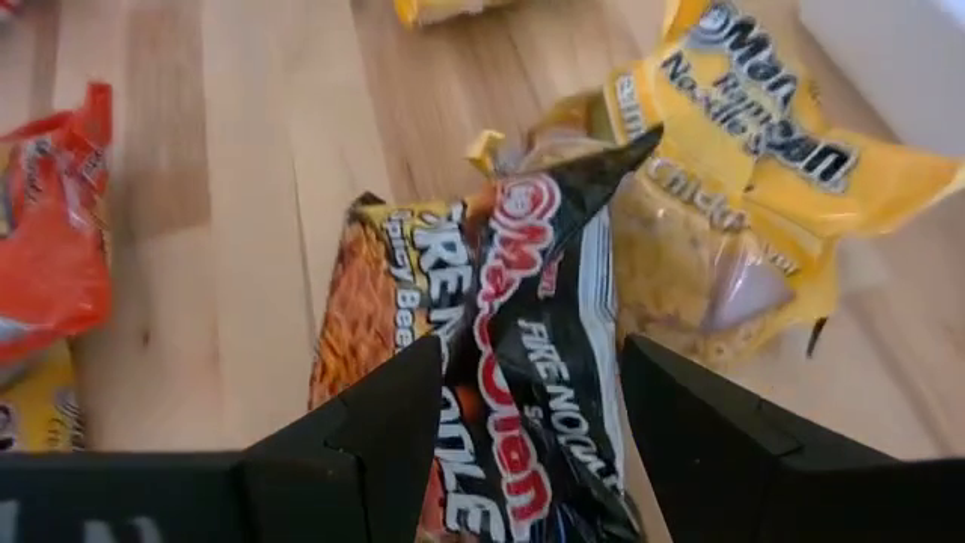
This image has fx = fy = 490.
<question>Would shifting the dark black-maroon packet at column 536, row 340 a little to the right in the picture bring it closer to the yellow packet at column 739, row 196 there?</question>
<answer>yes</answer>
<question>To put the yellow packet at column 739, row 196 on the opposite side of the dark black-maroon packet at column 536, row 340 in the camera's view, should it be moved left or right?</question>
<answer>left</answer>
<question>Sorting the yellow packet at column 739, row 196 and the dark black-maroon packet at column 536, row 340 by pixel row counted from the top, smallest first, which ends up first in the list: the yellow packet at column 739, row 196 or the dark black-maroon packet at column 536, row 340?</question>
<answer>the yellow packet</answer>
